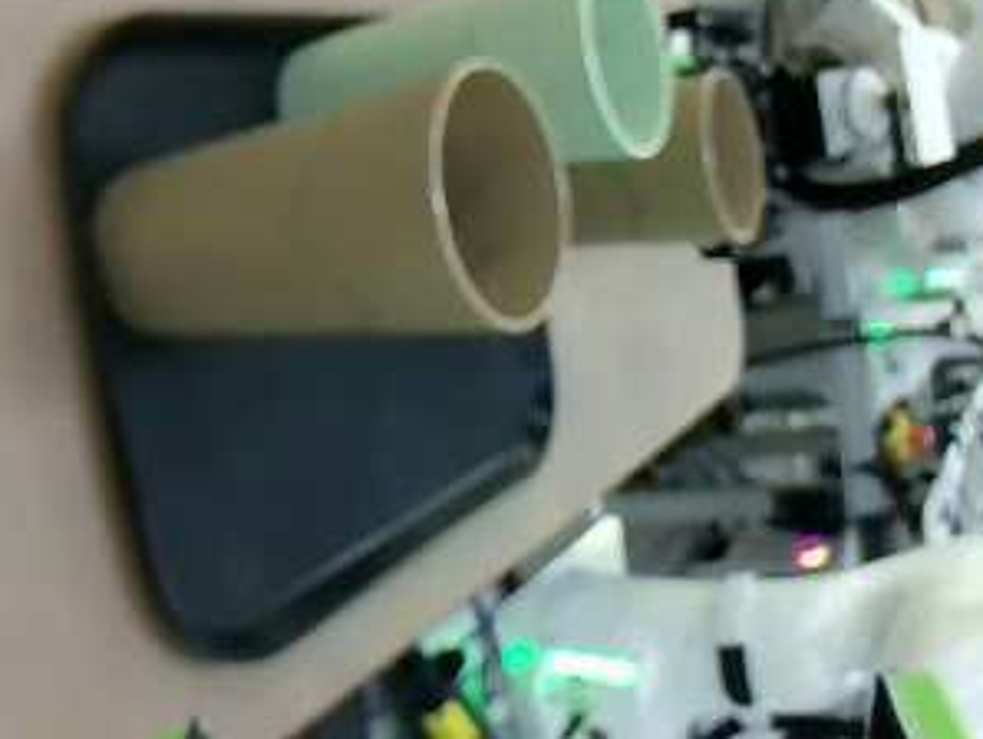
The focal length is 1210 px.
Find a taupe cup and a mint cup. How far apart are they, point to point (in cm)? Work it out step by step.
Taupe cup: at (400, 209), depth ~ 35.0 cm
Mint cup: at (575, 28), depth ~ 44.8 cm
Difference across the image ~ 9.7 cm
Depth difference = 44.8 - 35.0 = 9.8 cm
Distance = sqrt(difference across the image**2 + depth difference**2) = sqrt(9.7**2 + 9.8**2) = 13.8 cm
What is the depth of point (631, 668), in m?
0.930
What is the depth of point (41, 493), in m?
0.402
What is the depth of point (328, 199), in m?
0.366
